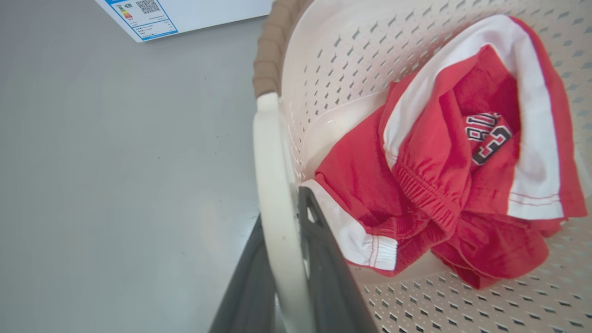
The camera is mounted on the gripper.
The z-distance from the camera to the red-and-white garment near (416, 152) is 15.3 cm.
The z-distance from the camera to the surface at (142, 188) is 22.1 cm.
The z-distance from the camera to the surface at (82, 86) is 22.1 cm.
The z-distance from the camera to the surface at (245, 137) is 22.6 cm.
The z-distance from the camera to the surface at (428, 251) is 20.8 cm.
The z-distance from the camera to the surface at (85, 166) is 21.9 cm.
